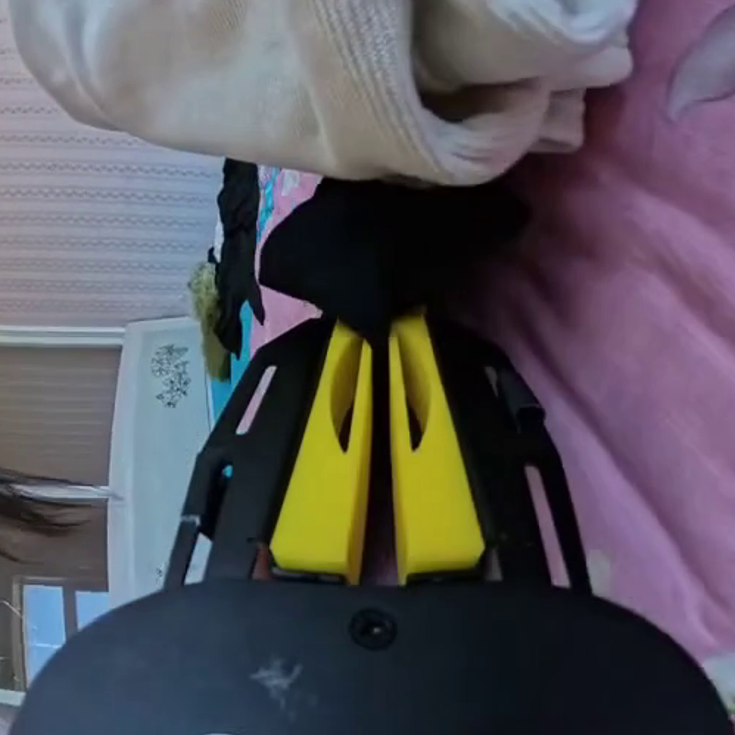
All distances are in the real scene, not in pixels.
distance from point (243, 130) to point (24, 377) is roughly 10 feet
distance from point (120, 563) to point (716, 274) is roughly 7 feet
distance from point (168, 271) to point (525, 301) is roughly 8 feet
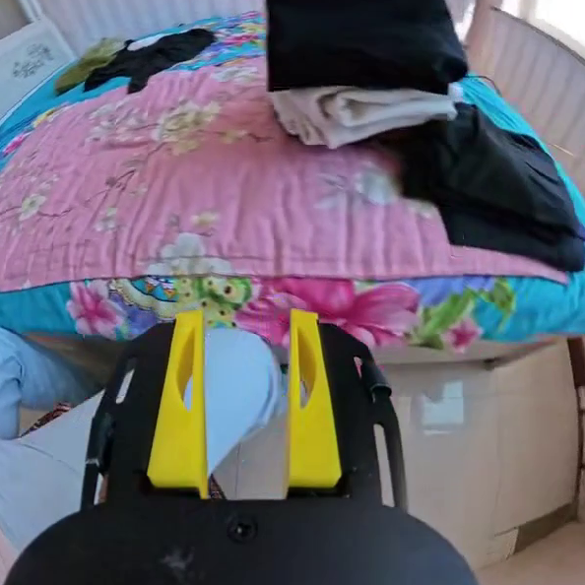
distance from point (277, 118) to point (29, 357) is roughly 3 feet
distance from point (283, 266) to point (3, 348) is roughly 2 feet
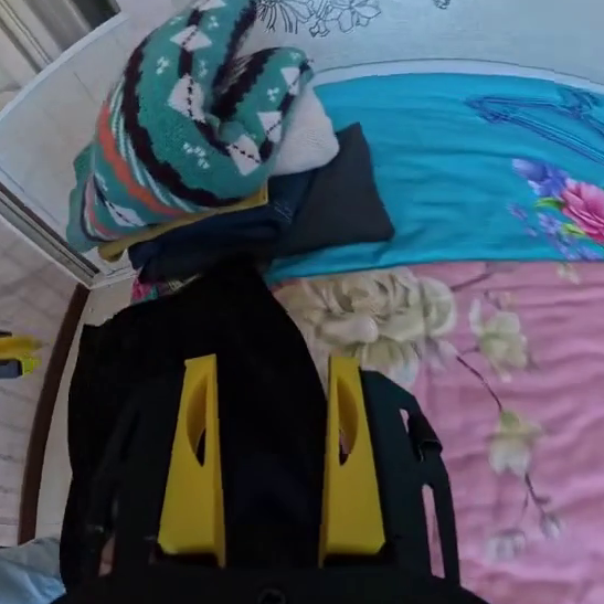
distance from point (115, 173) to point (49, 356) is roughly 5 feet
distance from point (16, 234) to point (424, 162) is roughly 6 feet
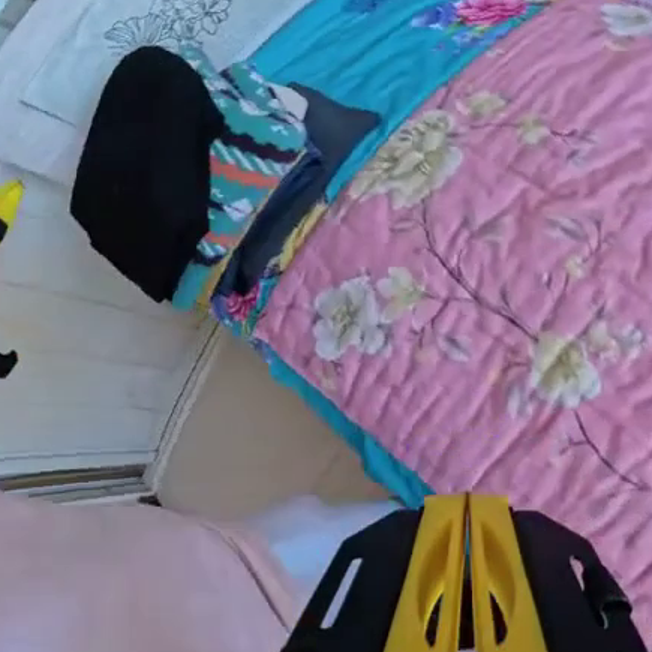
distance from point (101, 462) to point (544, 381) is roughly 6 feet
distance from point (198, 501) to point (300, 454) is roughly 2 feet
